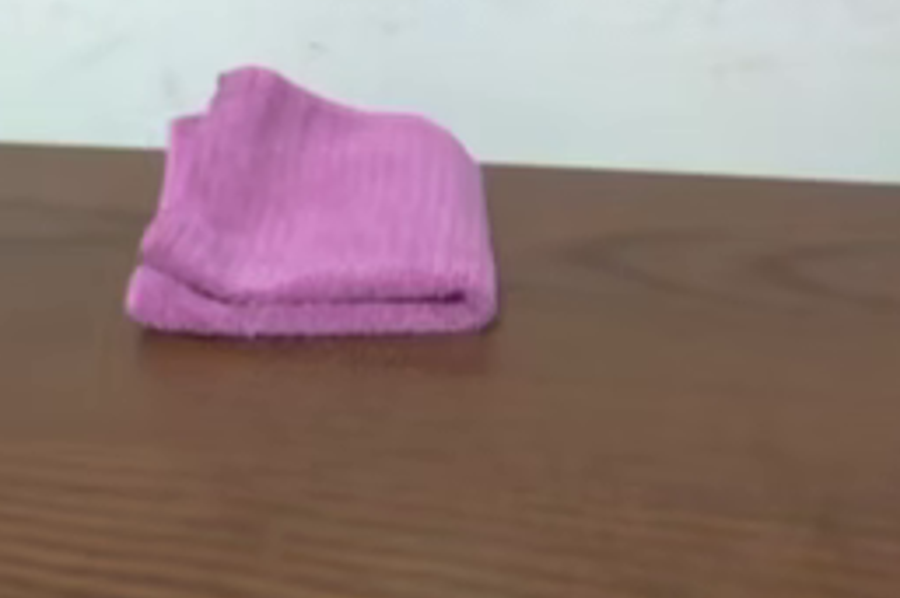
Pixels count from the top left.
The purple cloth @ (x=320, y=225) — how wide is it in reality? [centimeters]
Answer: 13.5 cm
